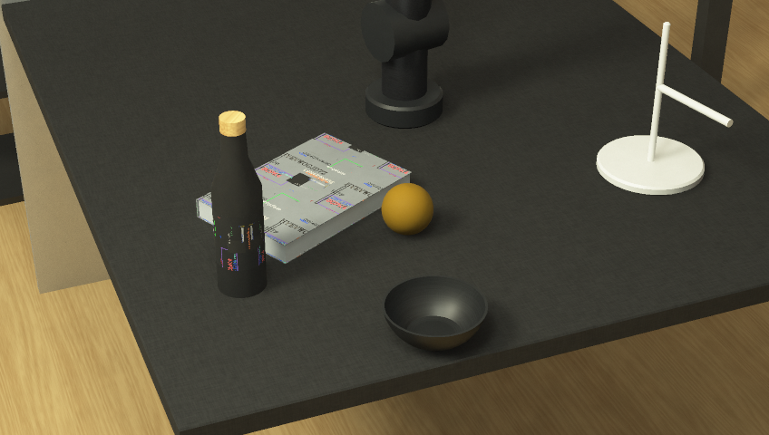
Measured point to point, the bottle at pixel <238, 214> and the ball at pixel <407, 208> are 0.8 ft apart.
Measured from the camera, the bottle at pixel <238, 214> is 5.4 ft away.
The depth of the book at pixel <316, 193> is 6.1 ft.
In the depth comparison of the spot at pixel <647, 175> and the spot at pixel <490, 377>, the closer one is the spot at pixel <647, 175>.
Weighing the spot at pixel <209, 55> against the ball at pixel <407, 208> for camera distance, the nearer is the ball at pixel <407, 208>.
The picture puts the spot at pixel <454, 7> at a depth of 8.0 ft.
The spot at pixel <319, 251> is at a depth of 5.9 ft.
